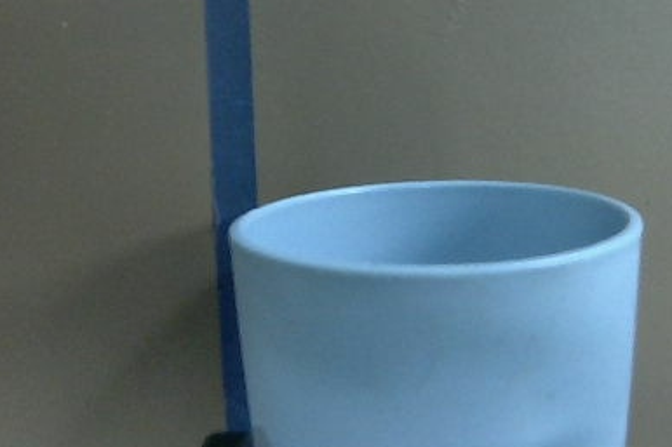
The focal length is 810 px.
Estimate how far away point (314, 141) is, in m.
0.193
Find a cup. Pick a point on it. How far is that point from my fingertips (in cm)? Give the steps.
Where the fingertips would meet: pixel (493, 446), depth ~ 16.0 cm
Cup: pixel (439, 327), depth ~ 12.5 cm
Forward = object depth - fingertip depth = 12.5 - 16.0 = -3.5 cm
Right of the fingertips ~ -1.1 cm
Down from the fingertips ~ -3.1 cm
Straight-line distance = sqrt(forward**2 + right**2 + down**2) = sqrt((-3.5)**2 + (-1.1)**2 + (-3.1)**2) = 4.8 cm
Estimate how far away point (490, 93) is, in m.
0.205
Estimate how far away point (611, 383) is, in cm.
15.1
